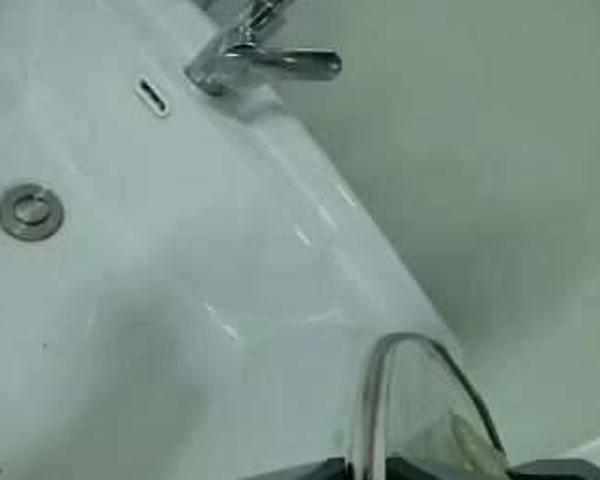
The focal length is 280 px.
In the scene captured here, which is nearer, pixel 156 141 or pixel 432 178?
pixel 156 141

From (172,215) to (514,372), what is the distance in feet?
2.411

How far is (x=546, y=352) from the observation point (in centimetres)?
45.7

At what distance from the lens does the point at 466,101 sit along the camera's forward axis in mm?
409

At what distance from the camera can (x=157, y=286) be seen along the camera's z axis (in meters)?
0.275

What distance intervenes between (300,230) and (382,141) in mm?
256

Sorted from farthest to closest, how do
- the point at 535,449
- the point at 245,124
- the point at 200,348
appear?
the point at 535,449
the point at 245,124
the point at 200,348

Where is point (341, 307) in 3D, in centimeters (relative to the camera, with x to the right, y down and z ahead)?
(4.5, 7.4, 30.7)

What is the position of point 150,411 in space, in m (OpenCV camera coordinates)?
(-0.136, 0.136, 0.205)

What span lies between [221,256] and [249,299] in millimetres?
52

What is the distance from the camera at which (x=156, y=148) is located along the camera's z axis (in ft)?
0.908

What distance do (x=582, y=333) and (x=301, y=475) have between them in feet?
2.408

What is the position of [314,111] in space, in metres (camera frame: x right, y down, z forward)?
(0.020, -0.215, 0.478)

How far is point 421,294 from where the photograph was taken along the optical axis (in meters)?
0.371

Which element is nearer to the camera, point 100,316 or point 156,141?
point 100,316

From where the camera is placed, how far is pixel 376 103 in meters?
0.450

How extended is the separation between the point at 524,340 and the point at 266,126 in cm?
63.8

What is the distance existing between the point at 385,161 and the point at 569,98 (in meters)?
0.344

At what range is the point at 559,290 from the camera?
0.422 metres

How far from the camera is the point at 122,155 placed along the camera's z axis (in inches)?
10.92

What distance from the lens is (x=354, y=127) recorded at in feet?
1.539

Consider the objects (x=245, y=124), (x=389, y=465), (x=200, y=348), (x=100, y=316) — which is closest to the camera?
(x=389, y=465)

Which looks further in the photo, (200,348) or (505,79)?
(505,79)
